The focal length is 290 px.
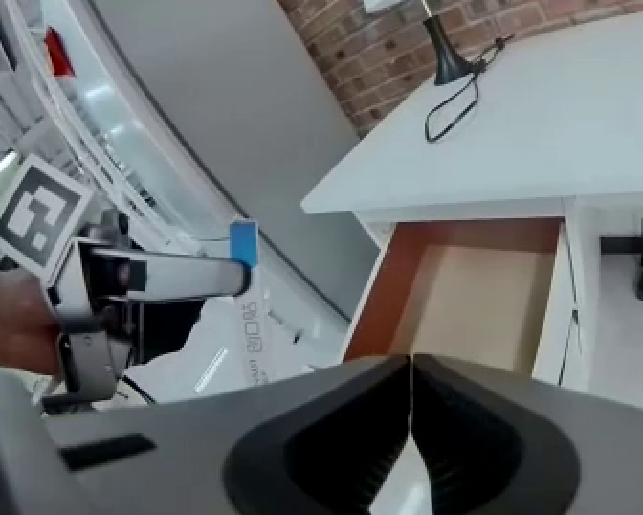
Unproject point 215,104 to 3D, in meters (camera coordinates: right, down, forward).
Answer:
(-0.285, -0.370, 0.693)

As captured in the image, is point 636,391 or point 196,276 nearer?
point 196,276

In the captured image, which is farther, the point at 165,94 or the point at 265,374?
the point at 165,94

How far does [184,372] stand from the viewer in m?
1.464

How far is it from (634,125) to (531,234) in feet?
0.773

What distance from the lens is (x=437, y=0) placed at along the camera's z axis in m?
0.524

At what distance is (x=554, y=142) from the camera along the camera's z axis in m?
0.181

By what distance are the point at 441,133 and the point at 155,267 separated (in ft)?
0.996

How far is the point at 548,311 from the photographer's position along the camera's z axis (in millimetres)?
249

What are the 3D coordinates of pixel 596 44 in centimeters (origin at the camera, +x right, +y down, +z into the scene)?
(40.8, -33.8, 24.4)

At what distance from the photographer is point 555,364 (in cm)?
27.5

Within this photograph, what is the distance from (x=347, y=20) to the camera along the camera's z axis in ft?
2.379

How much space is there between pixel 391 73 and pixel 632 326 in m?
1.064

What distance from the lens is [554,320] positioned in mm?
250

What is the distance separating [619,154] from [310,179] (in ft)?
2.660

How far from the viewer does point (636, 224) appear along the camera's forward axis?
1.693 feet

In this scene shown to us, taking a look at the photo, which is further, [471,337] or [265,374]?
[471,337]

